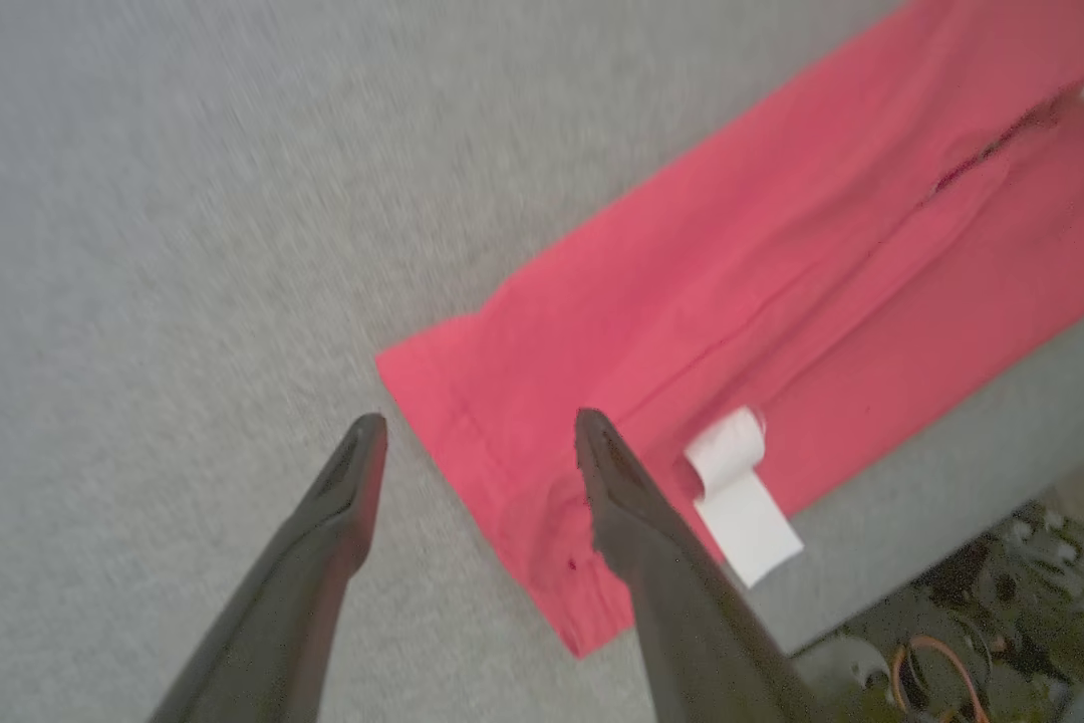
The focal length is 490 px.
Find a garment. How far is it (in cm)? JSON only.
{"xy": [847, 259], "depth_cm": 16.8}
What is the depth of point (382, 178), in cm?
16.4
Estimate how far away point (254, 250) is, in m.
0.16
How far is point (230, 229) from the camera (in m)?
0.16
